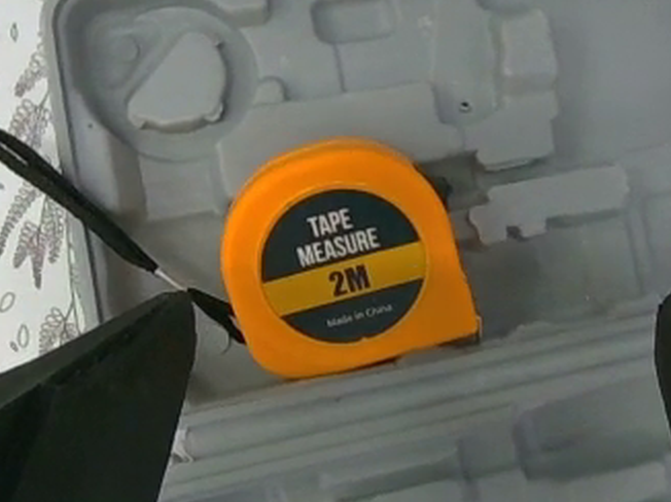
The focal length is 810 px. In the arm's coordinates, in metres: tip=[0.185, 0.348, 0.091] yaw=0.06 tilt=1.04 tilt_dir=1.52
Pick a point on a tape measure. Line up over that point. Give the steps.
Tape measure: at (342, 272)
Going straight down, the gripper lands at: (385, 318)
Gap right in the image ≈ -0.010 m
Gap up in the image ≈ 0.012 m
Image right, in the arm's axes = (cos(yaw), sin(yaw)) = (cos(0.06), sin(0.06)) = (0.998, 0.060)
Image up, in the arm's axes = (-sin(yaw), cos(yaw)) = (-0.060, 0.998)
Move = gap right × image right + gap up × image up = -0.010 × (0.998, 0.060) + 0.012 × (-0.060, 0.998) = (-0.011, 0.011) m
Target = tip + move = (0.185, 0.348) + (-0.011, 0.011) = (0.174, 0.359) m
Distance to move = √((-0.011)² + 0.011²) = 0.016 m
Lined up before moving (within 0.02 m)? 0.016 < 0.02, so yes
